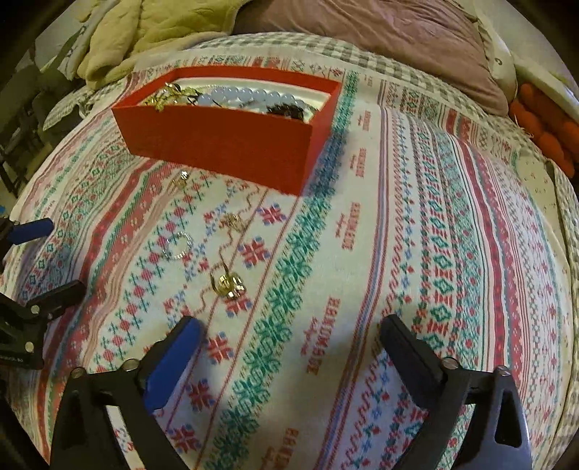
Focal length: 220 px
the patterned bedspread located at (416, 235) distance from the red box located at (224, 144): 139 millimeters
the spot at (478, 233) distance from the spot at (284, 408): 195 millimeters
the spot at (237, 261) distance from the spot at (372, 176): 120 millimeters
the spot at (237, 101) distance from the spot at (303, 280): 145 millimeters
